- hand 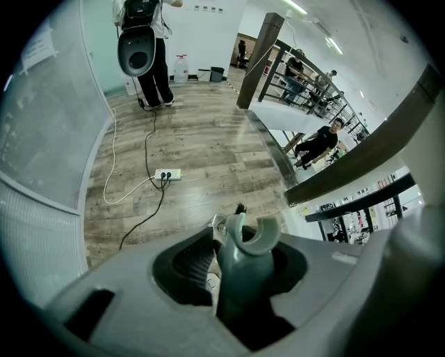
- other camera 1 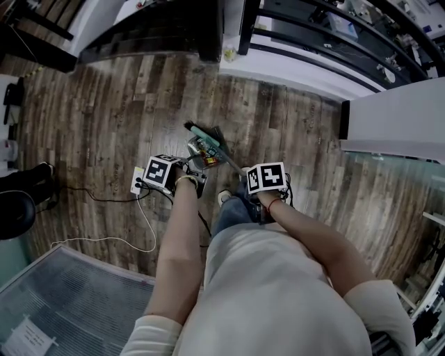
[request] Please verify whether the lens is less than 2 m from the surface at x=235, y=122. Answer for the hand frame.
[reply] Yes.
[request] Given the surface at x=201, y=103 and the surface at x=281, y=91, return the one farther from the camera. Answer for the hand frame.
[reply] The surface at x=281, y=91.
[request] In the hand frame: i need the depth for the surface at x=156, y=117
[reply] 1.06 m.
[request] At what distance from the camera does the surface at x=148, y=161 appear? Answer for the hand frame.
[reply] 0.81 m.
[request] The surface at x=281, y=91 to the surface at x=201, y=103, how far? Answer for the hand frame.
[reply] 2.58 m.
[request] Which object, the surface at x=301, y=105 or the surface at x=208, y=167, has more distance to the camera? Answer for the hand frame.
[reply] The surface at x=301, y=105.
